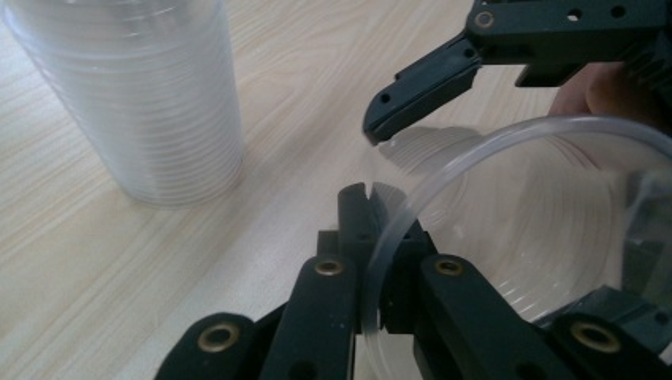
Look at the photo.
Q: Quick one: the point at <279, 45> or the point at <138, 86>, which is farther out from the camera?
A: point at <279, 45>
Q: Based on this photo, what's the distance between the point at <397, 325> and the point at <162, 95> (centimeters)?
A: 11.3
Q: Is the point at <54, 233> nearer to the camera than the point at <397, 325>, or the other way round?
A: point at <397, 325>
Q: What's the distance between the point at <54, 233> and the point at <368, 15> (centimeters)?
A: 28.9
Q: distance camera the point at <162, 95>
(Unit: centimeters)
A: 12.7
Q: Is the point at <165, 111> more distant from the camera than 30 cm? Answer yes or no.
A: no
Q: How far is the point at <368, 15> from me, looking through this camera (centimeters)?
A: 31.4
